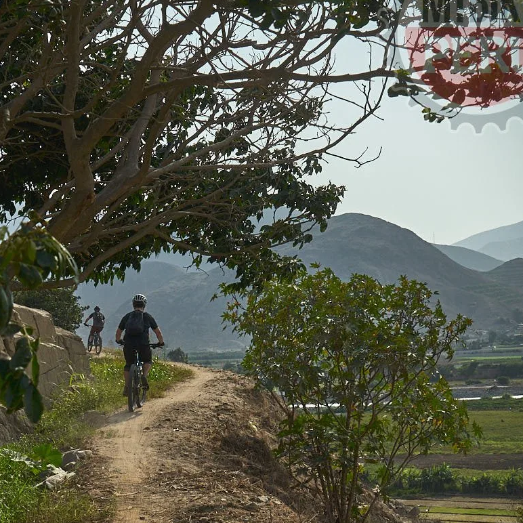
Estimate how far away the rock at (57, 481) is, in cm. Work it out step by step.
Opposite edges: (44, 489), (72, 471)
Actual size ≈ 36.0 cm
Size in pixels = √((72 − 44)² + (489 − 471)²) = 33 px
Focal length ≈ 740 px
Depth = focal length × actual size ÷ size in pixels = 740 × 36.0 ÷ 33 = 807.3 cm
